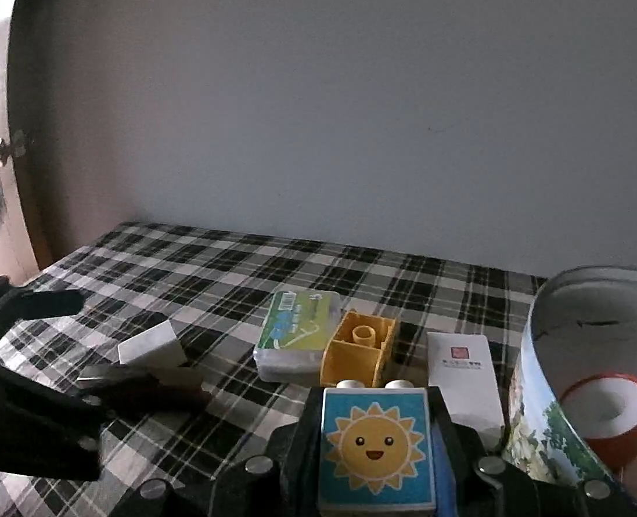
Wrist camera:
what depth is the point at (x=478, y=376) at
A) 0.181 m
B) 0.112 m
A)
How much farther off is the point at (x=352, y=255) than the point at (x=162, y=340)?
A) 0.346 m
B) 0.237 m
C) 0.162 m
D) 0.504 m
C)
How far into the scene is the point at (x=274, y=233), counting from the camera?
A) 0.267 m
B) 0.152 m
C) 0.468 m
C)
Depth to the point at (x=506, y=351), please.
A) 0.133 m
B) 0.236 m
B)
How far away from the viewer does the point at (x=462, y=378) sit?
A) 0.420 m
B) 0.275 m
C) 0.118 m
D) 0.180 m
D)
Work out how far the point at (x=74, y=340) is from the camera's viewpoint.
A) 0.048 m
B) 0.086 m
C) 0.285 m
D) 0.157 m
C)
